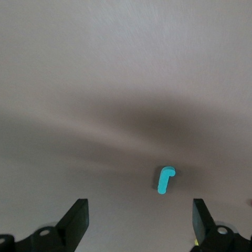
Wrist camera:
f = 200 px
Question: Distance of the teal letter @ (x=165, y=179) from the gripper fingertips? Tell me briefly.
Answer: Around 6.8 cm, I'd say.

